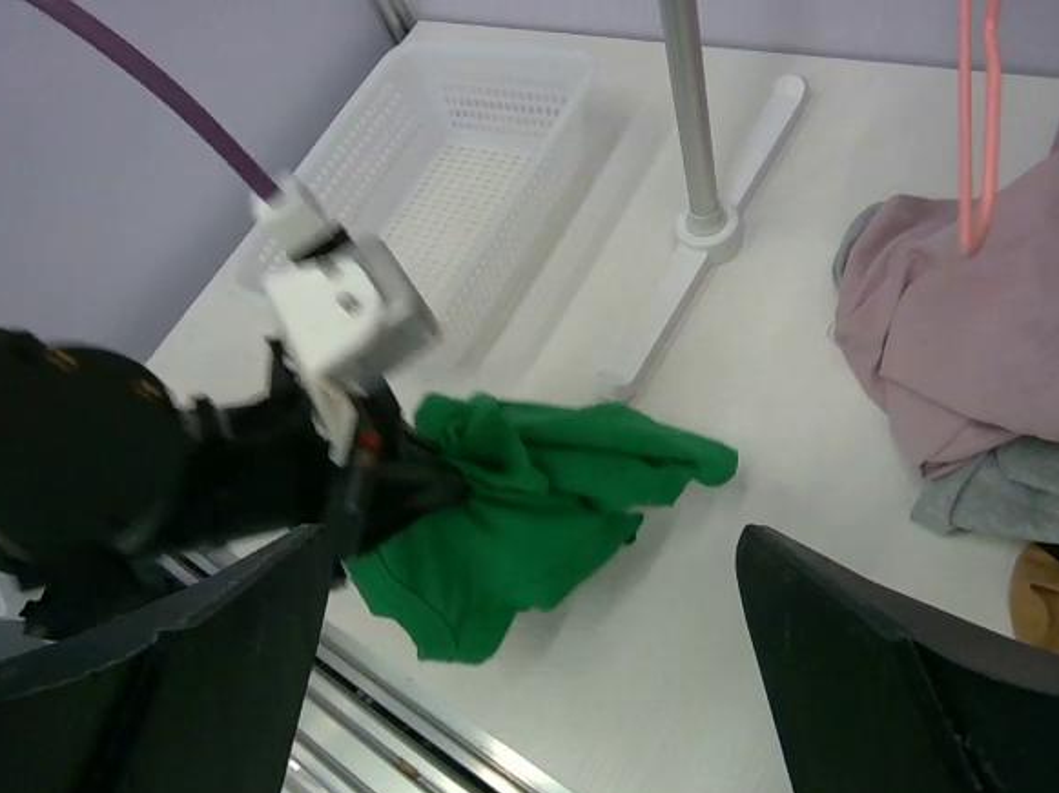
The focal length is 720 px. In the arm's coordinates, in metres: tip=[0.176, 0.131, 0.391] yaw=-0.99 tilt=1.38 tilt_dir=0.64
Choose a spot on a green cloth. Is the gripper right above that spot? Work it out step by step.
Green cloth: pixel (564, 478)
Where the gripper would land: (724, 739)
Gap right in the picture ≈ -0.058 m
Gap up in the picture ≈ 0.125 m
Picture right, in the arm's axes = (cos(yaw), sin(yaw)) = (cos(-0.99), sin(-0.99)) = (0.549, -0.836)
Picture up, in the arm's axes = (-sin(yaw), cos(yaw)) = (0.836, 0.549)
Move = gap right · picture right + gap up · picture up = -0.058 · (0.549, -0.836) + 0.125 · (0.836, 0.549) = (0.073, 0.117) m
Target = tip + move = (0.176, 0.131) + (0.073, 0.117) = (0.249, 0.248) m
Distance to move = √(0.073² + 0.117²) = 0.138 m
Lined up (within 0.02 m)? 0.138 ≥ 0.02, so no
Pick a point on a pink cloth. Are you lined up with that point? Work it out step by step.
Pink cloth: pixel (985, 350)
Where the gripper would land: (724, 739)
Gap right in the picture ≈ 0.196 m
Gap up in the picture ≈ 0.207 m
Picture right, in the arm's axes = (cos(yaw), sin(yaw)) = (cos(-0.99), sin(-0.99)) = (0.549, -0.836)
Picture up, in the arm's axes = (-sin(yaw), cos(yaw)) = (0.836, 0.549)
Move = gap right · picture right + gap up · picture up = 0.196 · (0.549, -0.836) + 0.207 · (0.836, 0.549) = (0.281, -0.050) m
Target = tip + move = (0.176, 0.131) + (0.281, -0.050) = (0.457, 0.081) m
Distance to move = √(0.281² + (-0.050)²) = 0.285 m
Lined up (within 0.02 m)? 0.285 ≥ 0.02, so no
